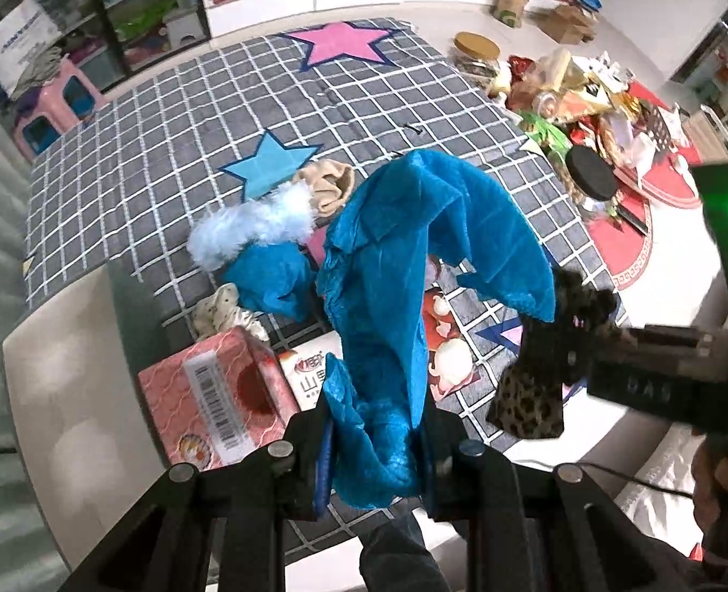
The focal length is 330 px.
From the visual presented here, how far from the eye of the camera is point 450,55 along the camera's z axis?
1.912 ft

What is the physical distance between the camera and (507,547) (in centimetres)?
4.3

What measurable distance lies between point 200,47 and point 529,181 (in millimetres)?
1691

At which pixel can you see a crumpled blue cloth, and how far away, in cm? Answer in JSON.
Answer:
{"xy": [409, 280], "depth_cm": 8.5}

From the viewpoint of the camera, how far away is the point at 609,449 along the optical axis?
80.0 cm

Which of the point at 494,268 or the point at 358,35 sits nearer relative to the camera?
the point at 494,268

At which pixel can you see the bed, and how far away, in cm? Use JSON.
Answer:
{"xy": [177, 118], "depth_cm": 39.1}

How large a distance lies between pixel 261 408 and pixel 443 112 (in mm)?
461

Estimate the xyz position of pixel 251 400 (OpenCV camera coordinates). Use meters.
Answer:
(-0.061, 0.056, 0.165)

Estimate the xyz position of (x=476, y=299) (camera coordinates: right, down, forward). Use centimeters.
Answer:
(12.4, 0.4, 35.0)

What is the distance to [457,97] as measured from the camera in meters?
0.44

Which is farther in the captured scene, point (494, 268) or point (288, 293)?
point (288, 293)

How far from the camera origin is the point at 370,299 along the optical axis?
90 millimetres

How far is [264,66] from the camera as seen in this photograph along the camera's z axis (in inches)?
17.03

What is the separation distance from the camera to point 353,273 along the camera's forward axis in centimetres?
9.7

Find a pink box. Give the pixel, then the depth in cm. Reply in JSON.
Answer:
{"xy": [220, 397], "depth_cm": 16.2}

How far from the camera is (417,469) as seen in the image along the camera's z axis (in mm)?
78

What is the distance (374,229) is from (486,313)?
0.29 meters

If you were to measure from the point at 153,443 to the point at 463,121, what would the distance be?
532 mm

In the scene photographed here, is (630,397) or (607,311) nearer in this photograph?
(630,397)
